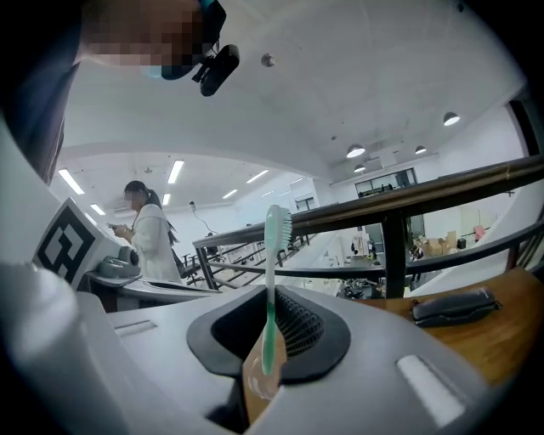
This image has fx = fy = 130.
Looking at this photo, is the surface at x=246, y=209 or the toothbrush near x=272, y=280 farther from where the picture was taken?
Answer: the surface at x=246, y=209
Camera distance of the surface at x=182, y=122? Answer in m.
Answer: approx. 1.17 m
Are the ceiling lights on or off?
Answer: Switched on
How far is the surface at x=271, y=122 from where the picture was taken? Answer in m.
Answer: approx. 2.50 m
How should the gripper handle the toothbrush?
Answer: Hold it gently but firmly by the handle and keep the bristles from touching anything.
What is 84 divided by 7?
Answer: 12
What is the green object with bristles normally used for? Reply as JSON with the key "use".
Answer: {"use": "cleaning teeth"}
